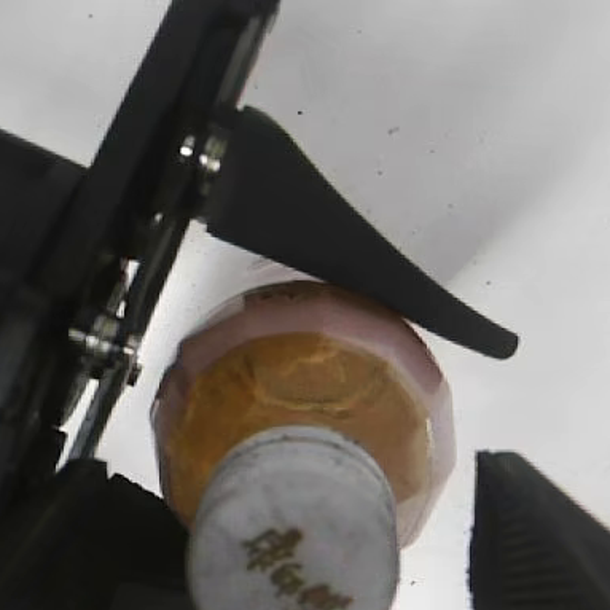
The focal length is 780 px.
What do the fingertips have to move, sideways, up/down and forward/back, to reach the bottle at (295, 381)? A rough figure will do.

0 cm to the right, then 1 cm up, then 2 cm forward

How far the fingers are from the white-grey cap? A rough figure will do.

2 cm

